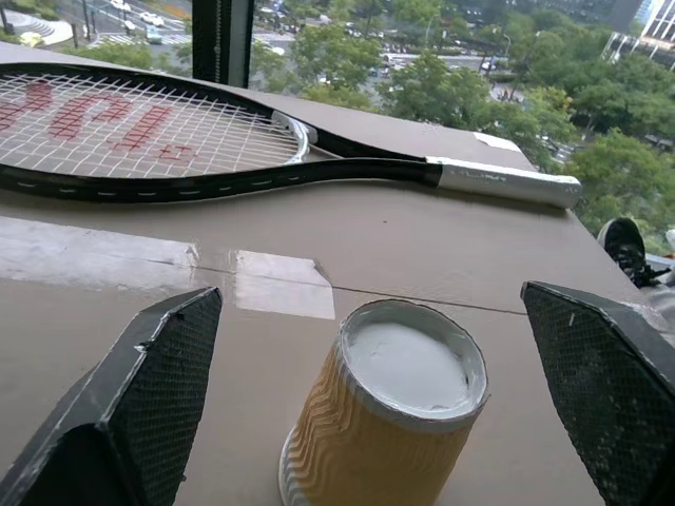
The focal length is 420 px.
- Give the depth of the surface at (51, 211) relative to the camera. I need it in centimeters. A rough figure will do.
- Around 28 cm
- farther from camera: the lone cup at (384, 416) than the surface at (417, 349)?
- No
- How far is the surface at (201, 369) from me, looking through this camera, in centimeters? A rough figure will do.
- Around 9 cm
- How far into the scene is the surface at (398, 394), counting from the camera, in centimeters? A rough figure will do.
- Around 12 cm
